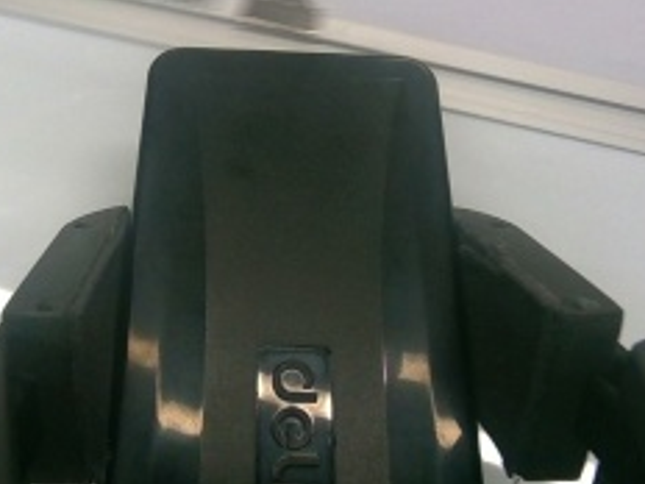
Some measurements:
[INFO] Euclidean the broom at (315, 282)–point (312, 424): no broom in this image
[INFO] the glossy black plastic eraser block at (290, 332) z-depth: 8cm
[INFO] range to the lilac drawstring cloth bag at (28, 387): lilac drawstring cloth bag not visible
